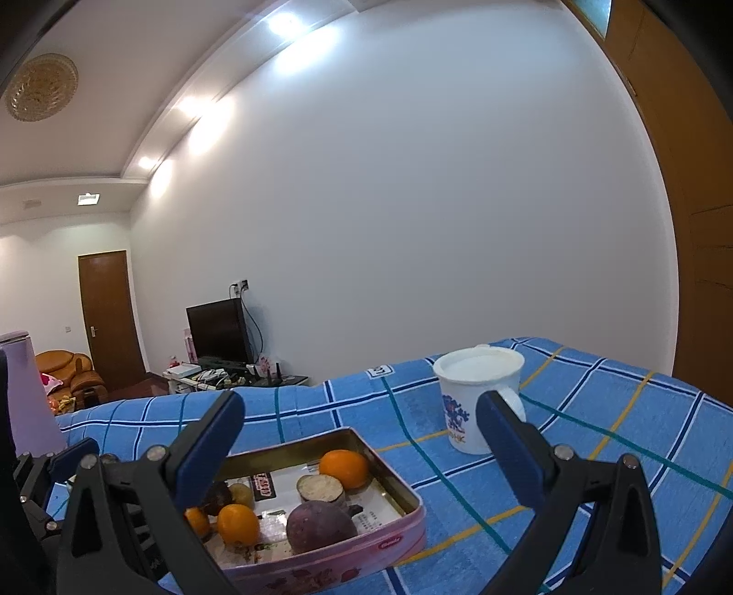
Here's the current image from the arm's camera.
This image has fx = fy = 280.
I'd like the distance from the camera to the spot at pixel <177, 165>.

2226mm.

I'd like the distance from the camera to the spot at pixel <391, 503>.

201mm.

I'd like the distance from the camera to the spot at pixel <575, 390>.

246mm.

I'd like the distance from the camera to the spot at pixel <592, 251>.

771mm.

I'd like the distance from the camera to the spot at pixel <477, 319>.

1087mm.

